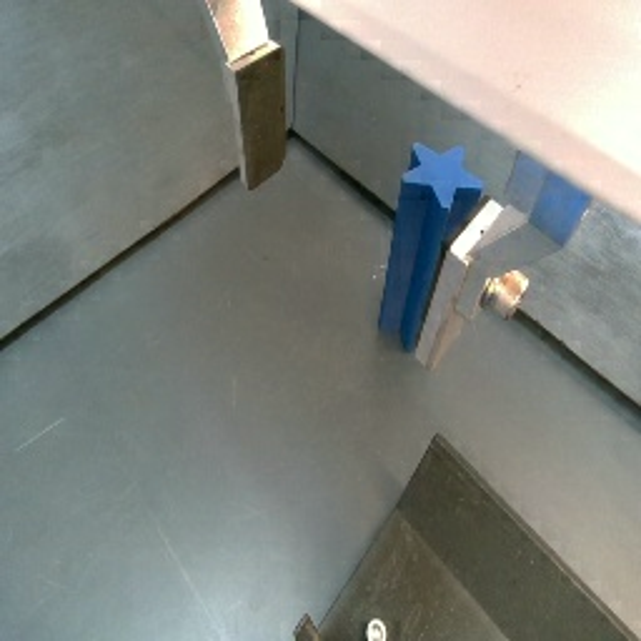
deeper of the surface at (x=21, y=364) and the surface at (x=226, y=497):
the surface at (x=21, y=364)
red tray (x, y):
not in view
the surface at (x=194, y=607) camera depth:
204mm
peg position in the image:
(x=416, y=244)
